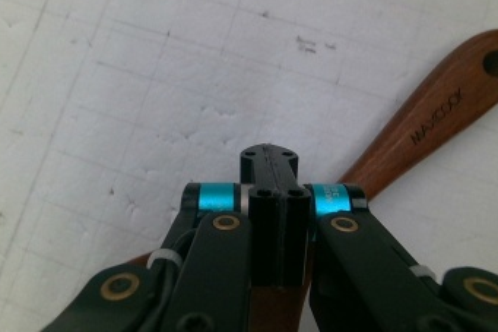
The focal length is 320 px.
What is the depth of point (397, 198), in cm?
11.7
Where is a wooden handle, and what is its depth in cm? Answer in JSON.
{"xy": [481, 72], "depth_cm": 11.2}
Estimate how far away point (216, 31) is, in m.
0.129
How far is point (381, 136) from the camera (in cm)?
11.7
